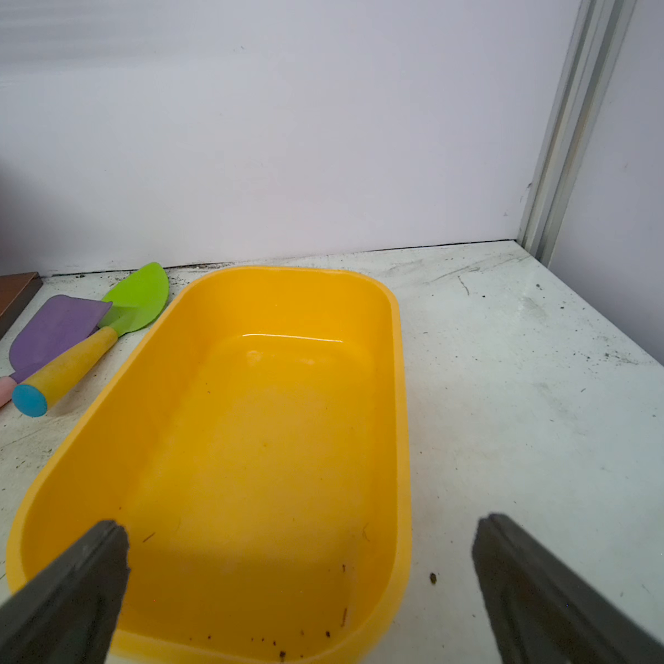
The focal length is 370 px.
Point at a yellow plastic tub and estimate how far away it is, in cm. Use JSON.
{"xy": [239, 444], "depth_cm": 26.0}
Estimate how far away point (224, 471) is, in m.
0.244
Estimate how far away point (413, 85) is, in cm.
38.4
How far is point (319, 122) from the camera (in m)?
0.396
